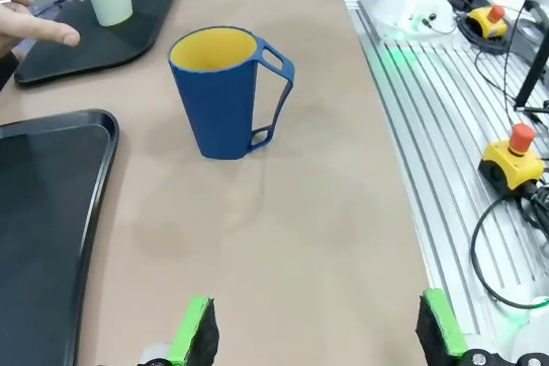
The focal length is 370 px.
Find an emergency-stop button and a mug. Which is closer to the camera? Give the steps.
Emergency-stop button: pixel (513, 155), depth: about 51.5 cm
Mug: pixel (225, 95), depth: about 28.5 cm
Depths: 28.5 < 51.5
Closer to the camera: mug
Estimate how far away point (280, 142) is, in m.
0.381
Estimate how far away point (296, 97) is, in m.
0.425
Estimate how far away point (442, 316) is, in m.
0.113
